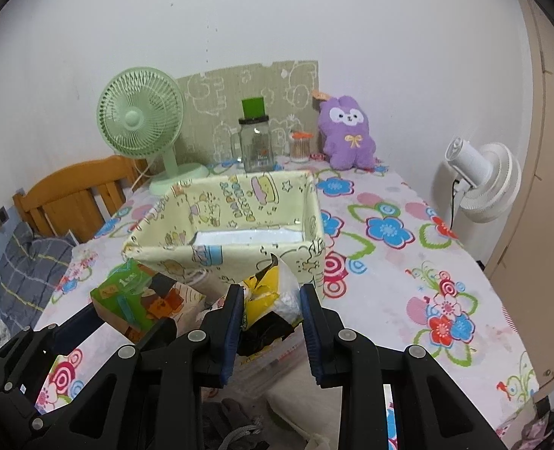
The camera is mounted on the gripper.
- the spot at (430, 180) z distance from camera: 28.3 in
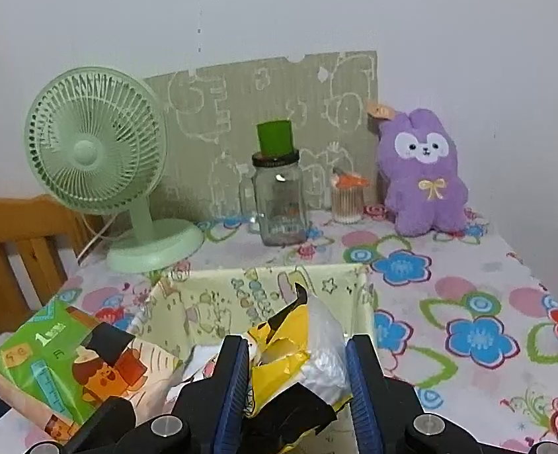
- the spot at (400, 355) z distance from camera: 14.8 in
